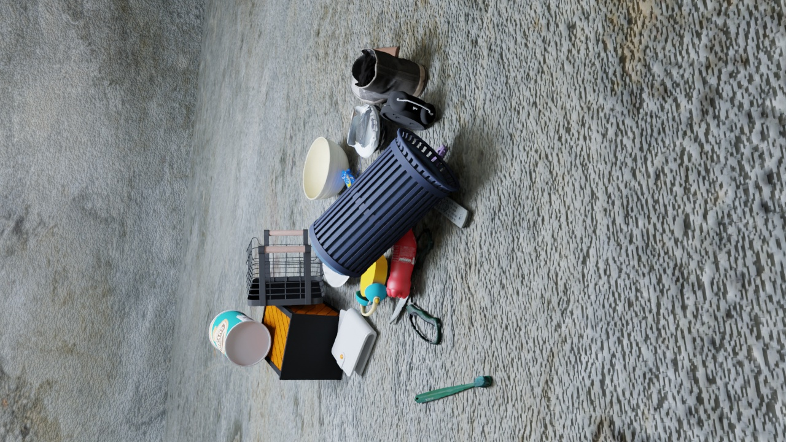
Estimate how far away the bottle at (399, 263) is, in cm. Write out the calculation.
Edge pixels: (410, 229), (398, 297)
Physical size across the view ≈ 12.4 cm
Apparent size = √((410 - 398)² + (297 - 229)²) = 69 px
Focal length ≈ 560 px
Depth = focal length × physical size / apparent size = 560 × 12.4 / 69 = 100.6 cm
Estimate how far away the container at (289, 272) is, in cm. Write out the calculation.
Edge pixels: (284, 229), (284, 305)
Physical size across the view ≈ 17.3 cm
Apparent size = 305 - 229 = 76 px
Depth = focal length × physical size / apparent size = 560 × 17.3 / 76 = 127.5 cm
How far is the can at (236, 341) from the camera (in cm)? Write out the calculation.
Edge pixels: (210, 323), (267, 354)
Physical size across the view ≈ 14.5 cm
Apparent size = √((267 - 210)² + (354 - 323)²) = 65 px
Depth = focal length × physical size / apparent size = 560 × 14.5 / 65 = 124.9 cm
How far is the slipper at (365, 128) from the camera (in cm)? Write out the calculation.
Edge pixels: (373, 105), (360, 156)
Physical size across the view ≈ 11.4 cm
Apparent size = √((373 - 360)² + (156 - 105)²) = 53 px
Depth = focal length × physical size / apparent size = 560 × 11.4 / 53 = 120.5 cm
